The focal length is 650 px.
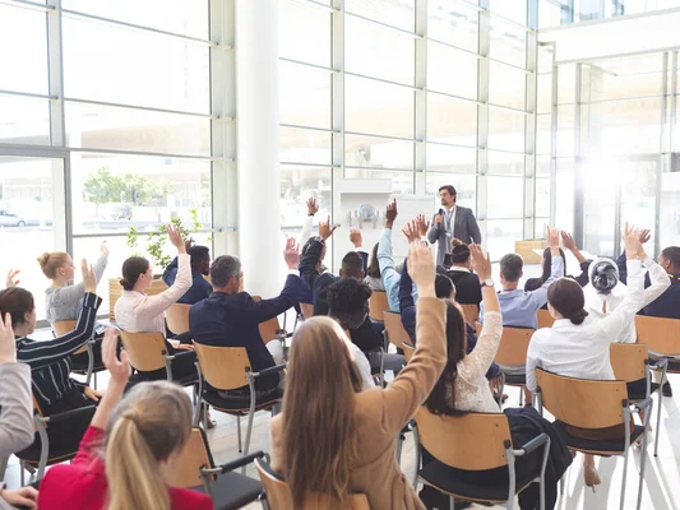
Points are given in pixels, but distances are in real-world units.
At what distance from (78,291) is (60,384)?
5.68ft

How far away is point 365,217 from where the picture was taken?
986 centimetres

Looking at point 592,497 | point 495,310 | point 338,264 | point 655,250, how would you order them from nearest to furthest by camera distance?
point 495,310 → point 592,497 → point 338,264 → point 655,250

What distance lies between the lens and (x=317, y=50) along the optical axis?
11.4 metres

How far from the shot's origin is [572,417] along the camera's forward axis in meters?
3.26

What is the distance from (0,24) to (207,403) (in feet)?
20.3

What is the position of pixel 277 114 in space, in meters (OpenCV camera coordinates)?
(-0.88, -1.99, 9.14)

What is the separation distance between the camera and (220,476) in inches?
110

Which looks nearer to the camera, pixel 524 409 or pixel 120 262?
pixel 524 409

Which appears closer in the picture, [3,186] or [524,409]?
[524,409]

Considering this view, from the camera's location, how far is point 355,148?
12.2m

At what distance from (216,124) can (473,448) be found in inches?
334

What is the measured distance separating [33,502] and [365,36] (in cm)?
1129

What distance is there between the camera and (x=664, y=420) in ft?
16.1

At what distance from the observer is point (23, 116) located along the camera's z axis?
26.9ft

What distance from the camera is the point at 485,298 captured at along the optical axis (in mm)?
3021

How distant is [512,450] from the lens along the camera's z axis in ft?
8.46

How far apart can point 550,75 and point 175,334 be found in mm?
14289

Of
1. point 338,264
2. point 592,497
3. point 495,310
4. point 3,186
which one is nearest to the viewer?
point 495,310

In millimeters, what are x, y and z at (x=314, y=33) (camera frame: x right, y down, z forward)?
(-447, -3887, 11385)

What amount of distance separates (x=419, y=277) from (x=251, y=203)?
7034mm

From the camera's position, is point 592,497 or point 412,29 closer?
point 592,497

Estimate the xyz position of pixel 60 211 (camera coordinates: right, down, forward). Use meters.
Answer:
(-3.72, -0.59, 8.70)
